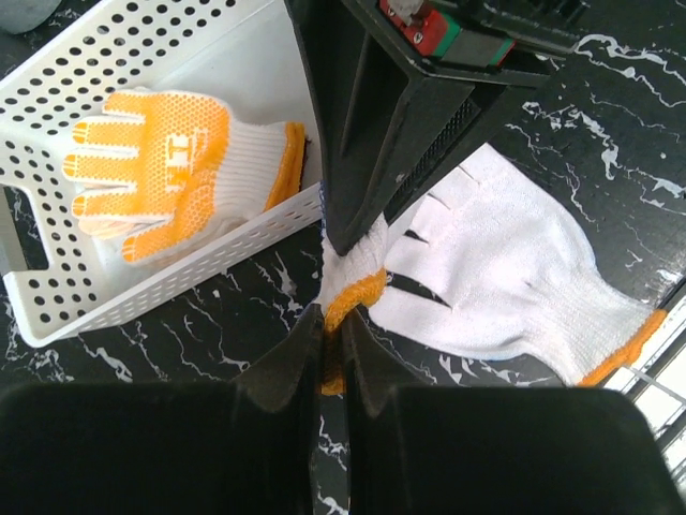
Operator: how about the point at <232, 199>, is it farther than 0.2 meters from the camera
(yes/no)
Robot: Yes
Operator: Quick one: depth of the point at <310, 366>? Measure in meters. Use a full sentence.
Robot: From where the picture was taken, the point at <310, 366> is about 0.09 meters away.
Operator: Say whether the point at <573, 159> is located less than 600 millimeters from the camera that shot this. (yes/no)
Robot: Yes
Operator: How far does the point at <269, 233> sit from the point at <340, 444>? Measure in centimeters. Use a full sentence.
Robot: The distance separating the point at <340, 444> and the point at <269, 233> is roughly 17 centimeters.
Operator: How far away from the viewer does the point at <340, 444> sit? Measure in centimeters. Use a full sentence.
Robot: The point at <340, 444> sits 32 centimeters from the camera.
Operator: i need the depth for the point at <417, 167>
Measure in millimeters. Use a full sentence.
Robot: The distance from the camera to the point at <417, 167> is 139 millimeters.
